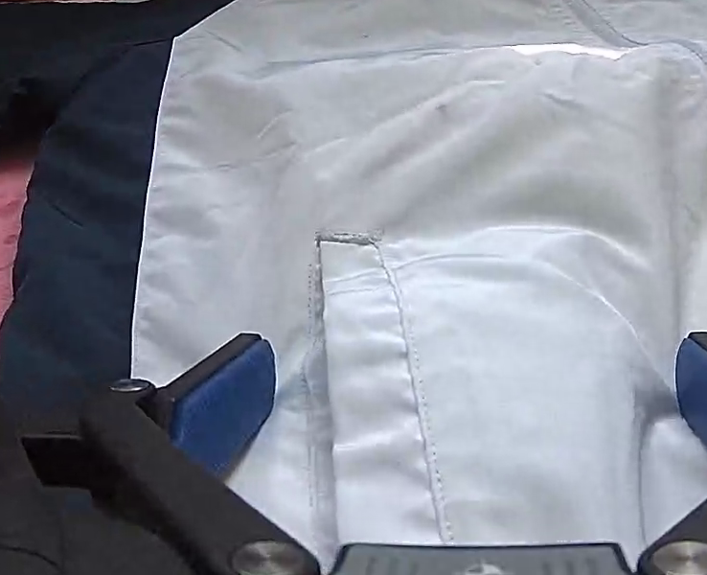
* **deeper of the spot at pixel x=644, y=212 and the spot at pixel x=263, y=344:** spot at pixel x=644, y=212
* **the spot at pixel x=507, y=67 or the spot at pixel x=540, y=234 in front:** spot at pixel x=540, y=234
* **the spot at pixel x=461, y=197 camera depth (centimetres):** 19.3
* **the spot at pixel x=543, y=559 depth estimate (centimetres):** 6.3
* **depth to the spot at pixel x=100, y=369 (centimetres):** 15.9
